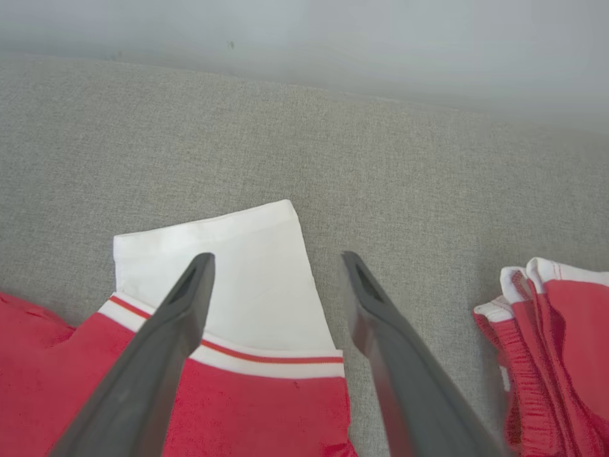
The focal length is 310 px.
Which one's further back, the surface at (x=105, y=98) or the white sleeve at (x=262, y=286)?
the surface at (x=105, y=98)
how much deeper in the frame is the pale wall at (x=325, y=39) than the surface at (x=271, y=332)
~18.0 cm
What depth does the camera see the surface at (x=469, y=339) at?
~22.4 cm
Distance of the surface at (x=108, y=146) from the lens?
~24.6 cm
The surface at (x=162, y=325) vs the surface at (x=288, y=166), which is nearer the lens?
the surface at (x=162, y=325)
